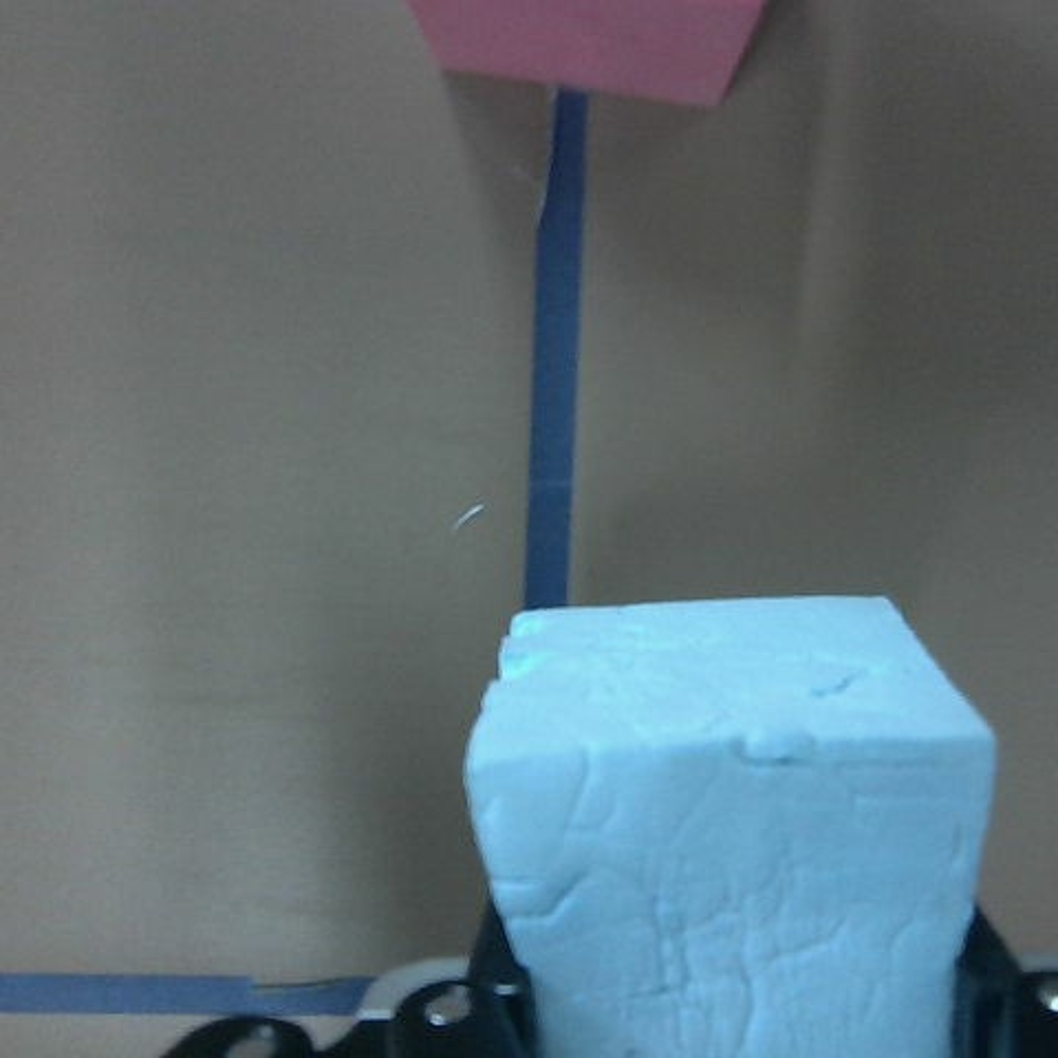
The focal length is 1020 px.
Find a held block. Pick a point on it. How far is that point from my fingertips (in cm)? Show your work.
Where the fingertips would meet: pixel (719, 899), depth ≈ 16.0 cm
Held block: pixel (737, 847), depth ≈ 11.7 cm
Forward = object depth - fingertip depth = 11.7 - 16.0 = -4.3 cm
Right of the fingertips ≈ -0.1 cm
Down from the fingertips ≈ -2.1 cm
Straight-line distance = sqrt(forward^2 + right^2 + down^2) = sqrt((-4.3)^2 + (-0.1)^2 + (-2.1)^2) = 4.8 cm
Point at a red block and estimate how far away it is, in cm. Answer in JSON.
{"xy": [594, 38], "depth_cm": 19.4}
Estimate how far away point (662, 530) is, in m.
0.228
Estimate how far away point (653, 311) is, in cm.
22.1
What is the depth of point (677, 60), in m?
0.199
